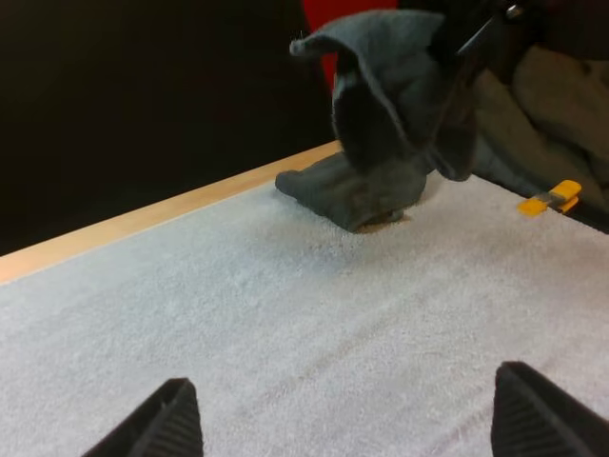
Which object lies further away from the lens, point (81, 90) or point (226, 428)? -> point (81, 90)
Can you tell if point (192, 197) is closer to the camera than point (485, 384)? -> no
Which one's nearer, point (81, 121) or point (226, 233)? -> point (226, 233)
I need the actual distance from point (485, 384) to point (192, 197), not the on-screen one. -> about 34.1 cm
